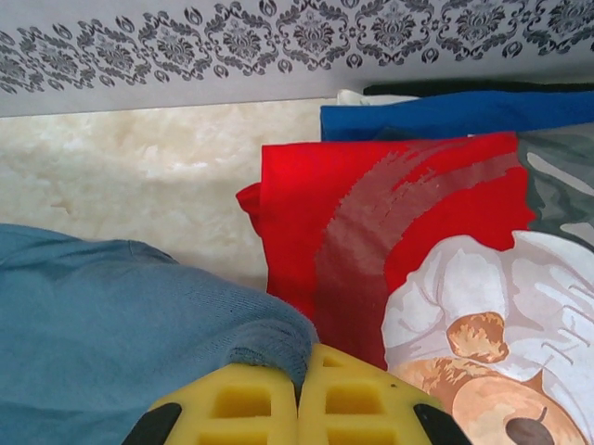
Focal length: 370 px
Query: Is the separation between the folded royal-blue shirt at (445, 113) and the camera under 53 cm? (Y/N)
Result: Y
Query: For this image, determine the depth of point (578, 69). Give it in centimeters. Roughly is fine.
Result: Depth: 28 cm.
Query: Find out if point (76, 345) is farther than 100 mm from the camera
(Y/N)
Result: Y
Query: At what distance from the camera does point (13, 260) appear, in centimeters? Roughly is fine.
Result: I'd estimate 25 cm.
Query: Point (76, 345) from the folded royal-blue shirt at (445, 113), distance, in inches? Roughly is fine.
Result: Estimated: 10 in.
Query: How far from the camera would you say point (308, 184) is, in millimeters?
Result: Approximately 205 mm.
